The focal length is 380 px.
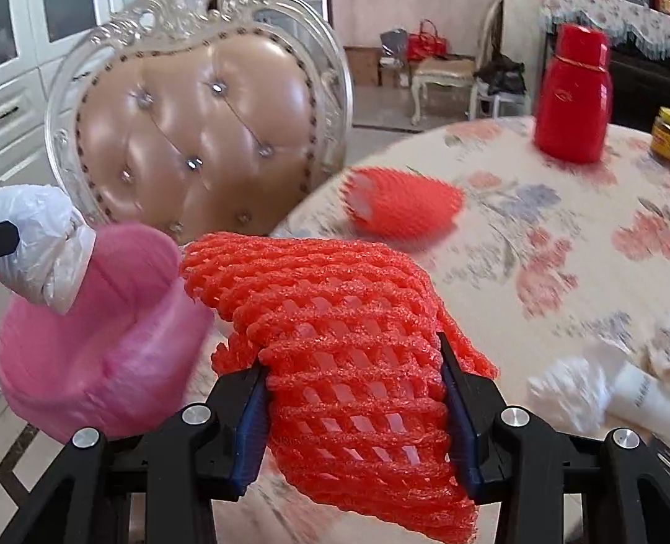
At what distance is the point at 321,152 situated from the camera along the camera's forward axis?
62.2 cm

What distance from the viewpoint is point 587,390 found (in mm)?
198

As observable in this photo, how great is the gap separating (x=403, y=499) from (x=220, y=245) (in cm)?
10.1

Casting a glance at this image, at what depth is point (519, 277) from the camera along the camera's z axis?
1.154ft

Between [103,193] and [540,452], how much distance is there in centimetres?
70.7

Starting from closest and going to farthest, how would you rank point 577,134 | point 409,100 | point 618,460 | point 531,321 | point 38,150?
point 618,460 < point 531,321 < point 577,134 < point 38,150 < point 409,100

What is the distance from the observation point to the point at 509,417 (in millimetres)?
73

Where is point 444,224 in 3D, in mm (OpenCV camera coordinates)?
(126, -54, 424)

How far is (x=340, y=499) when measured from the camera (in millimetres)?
90

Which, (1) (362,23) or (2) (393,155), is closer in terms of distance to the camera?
(2) (393,155)

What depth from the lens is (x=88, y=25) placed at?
1018mm

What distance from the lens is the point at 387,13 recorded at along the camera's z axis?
10.829 ft

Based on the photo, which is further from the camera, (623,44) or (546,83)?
(623,44)

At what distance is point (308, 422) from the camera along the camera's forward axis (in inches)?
3.43

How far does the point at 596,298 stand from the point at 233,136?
1.792 feet

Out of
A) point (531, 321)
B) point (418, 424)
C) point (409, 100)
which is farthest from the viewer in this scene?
point (409, 100)

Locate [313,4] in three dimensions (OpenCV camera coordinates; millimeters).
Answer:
(-207, -2236, 2631)

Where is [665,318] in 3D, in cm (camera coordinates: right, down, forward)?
(28.1, 4.5, 23.4)

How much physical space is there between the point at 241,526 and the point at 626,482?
223mm

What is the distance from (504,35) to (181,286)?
2.681 meters

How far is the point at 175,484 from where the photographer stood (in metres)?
0.059

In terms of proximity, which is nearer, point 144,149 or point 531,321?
point 531,321

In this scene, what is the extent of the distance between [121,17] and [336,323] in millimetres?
680
